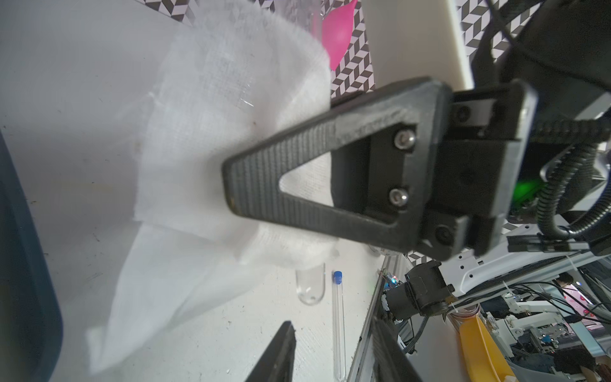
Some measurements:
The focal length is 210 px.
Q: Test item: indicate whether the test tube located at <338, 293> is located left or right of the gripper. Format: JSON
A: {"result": "right"}
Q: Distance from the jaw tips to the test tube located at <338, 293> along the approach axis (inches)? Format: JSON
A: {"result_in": 8.6}
